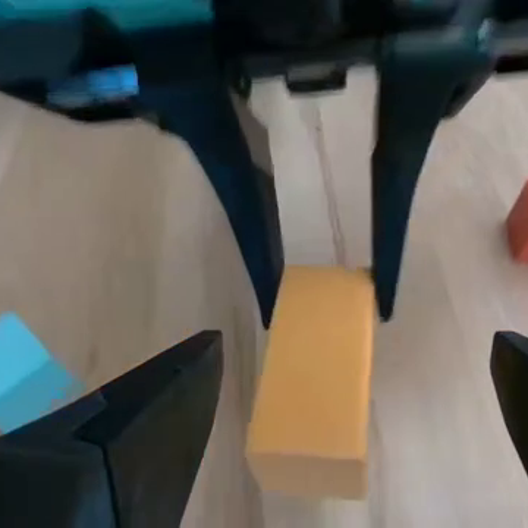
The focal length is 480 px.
(1) Pushing it toward the image centre, which direction does the light blue block seen at (2, 371) go: right or left?
Solution: right
(2) Is the claim 'the light blue block seen at (2, 371) is not on the left side of the photo' correct?
Solution: no
